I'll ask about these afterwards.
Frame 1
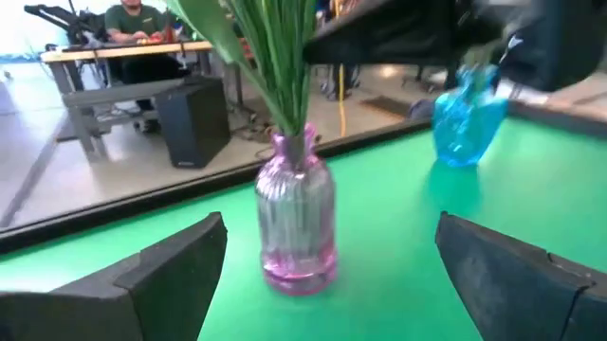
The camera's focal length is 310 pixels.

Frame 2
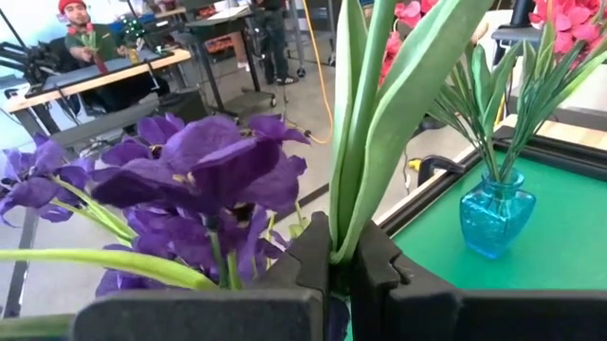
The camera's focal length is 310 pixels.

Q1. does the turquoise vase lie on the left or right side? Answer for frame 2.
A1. right

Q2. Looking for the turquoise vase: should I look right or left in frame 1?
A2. right

